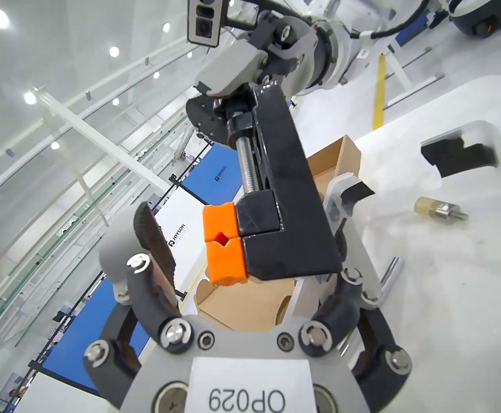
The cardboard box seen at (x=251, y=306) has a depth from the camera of 34.1 cm.
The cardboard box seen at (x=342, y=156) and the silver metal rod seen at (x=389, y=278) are 26.4 cm apart.
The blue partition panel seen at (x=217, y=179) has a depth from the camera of 340.4 cm.
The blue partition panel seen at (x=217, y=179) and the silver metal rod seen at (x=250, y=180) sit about 337.9 cm from each other.
